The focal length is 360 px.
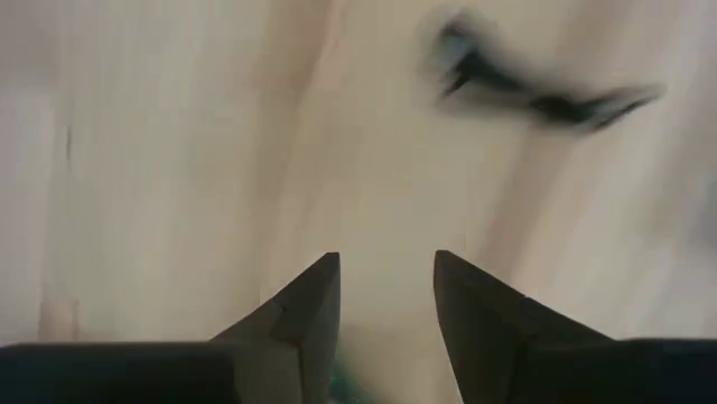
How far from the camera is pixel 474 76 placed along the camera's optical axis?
0.554 ft

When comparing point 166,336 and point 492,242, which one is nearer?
point 166,336

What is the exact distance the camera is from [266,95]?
6.04 inches

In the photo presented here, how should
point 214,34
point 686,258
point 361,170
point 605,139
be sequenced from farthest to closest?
1. point 686,258
2. point 605,139
3. point 361,170
4. point 214,34

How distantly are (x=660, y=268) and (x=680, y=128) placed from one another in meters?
0.089

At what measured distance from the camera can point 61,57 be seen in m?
0.135

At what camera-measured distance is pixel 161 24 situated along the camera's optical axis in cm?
13.8

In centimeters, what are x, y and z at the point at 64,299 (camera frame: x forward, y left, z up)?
(16.1, 13.0, -4.2)

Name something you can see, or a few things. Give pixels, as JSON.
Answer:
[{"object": "blurred dark cable", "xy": [527, 83]}]

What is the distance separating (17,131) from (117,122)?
0.036 meters

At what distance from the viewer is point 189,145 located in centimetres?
15.3

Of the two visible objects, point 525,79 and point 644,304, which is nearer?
point 525,79

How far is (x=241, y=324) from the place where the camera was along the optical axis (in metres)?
0.062

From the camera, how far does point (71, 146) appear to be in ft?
0.473

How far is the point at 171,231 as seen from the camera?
0.162 m

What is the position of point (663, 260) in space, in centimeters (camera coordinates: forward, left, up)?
(22.7, -19.5, -3.6)

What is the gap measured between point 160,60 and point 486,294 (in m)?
0.144

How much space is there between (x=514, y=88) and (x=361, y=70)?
0.076 metres
